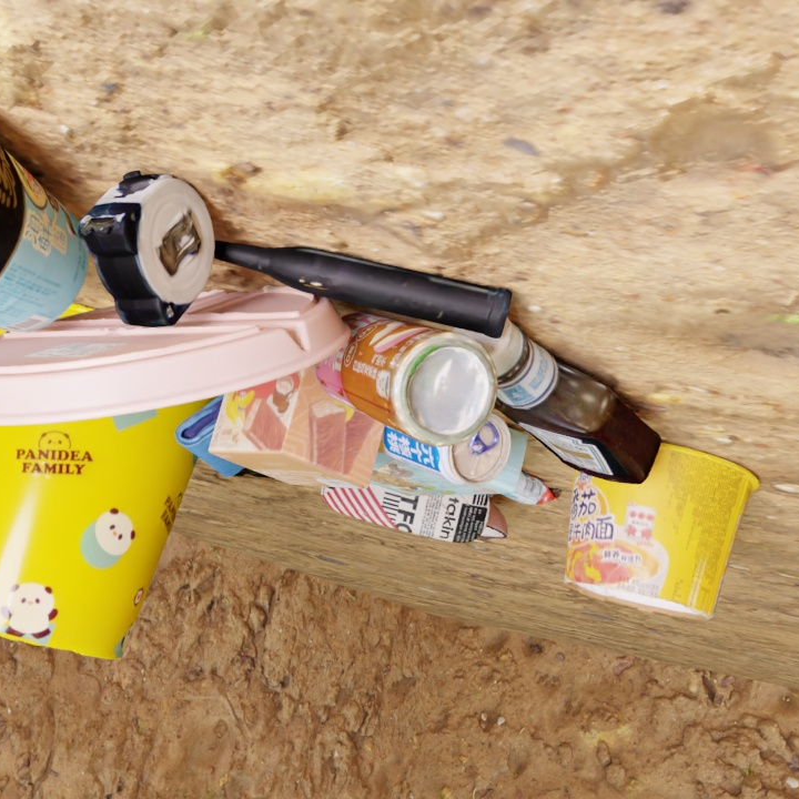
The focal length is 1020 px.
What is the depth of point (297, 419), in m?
0.663
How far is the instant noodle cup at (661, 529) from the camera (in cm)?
77.3
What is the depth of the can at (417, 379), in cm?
56.4
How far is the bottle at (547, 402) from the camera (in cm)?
62.2
